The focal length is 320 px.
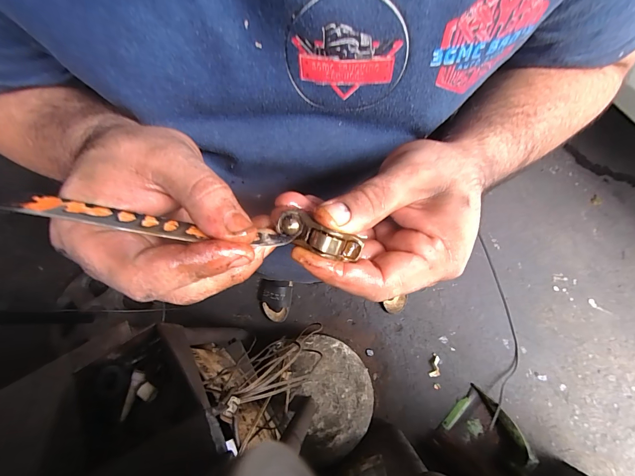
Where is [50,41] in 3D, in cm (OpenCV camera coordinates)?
(-15.8, -11.6, 18.8)

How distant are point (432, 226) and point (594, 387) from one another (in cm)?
166.8

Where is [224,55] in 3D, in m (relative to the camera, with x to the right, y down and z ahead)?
(-0.056, -0.110, 0.192)

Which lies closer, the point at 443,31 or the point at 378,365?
the point at 443,31

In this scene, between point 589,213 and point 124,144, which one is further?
point 589,213

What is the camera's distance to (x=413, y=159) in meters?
0.166

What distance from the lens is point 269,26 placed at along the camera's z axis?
0.580 ft

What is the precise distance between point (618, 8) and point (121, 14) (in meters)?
0.306

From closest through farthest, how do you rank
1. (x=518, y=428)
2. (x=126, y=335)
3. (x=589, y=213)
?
(x=126, y=335)
(x=518, y=428)
(x=589, y=213)

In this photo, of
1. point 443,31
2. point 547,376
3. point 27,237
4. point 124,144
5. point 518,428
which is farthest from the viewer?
point 27,237

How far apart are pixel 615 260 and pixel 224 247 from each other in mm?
1877

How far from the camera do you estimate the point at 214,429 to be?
0.244m

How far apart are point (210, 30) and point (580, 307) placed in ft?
5.697

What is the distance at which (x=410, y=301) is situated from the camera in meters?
1.361

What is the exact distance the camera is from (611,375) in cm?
131.4

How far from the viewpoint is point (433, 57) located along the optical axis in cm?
18.6

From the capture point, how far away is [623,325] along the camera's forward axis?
1.371 m

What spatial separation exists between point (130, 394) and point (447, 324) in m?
1.251

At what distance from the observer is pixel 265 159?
0.813 feet

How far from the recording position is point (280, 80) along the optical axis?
0.202 meters

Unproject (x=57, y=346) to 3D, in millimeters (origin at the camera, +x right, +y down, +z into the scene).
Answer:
(-1143, 479, 1400)

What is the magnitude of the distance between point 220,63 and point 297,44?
1.96 inches

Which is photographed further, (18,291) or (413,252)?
(18,291)
